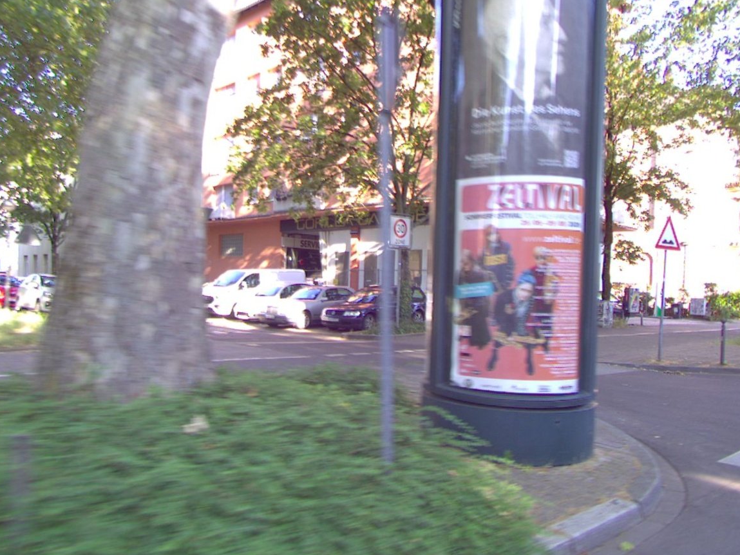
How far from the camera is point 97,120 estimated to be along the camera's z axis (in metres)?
4.16

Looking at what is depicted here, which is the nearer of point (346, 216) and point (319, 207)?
point (346, 216)

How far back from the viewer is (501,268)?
17.4ft

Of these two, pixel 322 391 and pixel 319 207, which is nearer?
pixel 322 391

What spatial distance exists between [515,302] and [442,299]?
2.04 feet

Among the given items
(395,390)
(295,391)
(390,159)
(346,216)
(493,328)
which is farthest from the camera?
(346,216)

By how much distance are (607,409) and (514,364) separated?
3.71 meters

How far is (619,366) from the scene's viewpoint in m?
13.3

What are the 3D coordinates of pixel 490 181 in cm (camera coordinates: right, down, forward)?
(98, -75, 538)

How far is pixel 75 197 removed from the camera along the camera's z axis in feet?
13.7

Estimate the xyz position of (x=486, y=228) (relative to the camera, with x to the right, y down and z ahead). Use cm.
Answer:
(95, -39, 538)

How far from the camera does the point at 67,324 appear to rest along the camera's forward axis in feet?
12.8

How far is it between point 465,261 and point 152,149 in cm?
269

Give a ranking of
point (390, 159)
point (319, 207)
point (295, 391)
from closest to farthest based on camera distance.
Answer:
point (390, 159)
point (295, 391)
point (319, 207)

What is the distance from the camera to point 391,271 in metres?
3.65

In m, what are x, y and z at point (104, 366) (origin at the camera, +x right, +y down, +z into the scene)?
(-1.68, 0.54, 3.91)

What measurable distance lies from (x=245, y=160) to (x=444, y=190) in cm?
1245

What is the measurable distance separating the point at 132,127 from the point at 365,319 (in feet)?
53.4

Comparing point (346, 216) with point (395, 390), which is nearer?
point (395, 390)

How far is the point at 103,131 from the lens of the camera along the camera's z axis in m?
4.13

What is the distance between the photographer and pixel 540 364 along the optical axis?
17.3ft

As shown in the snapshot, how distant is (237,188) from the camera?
19.5 meters

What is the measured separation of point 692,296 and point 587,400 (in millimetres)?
34923
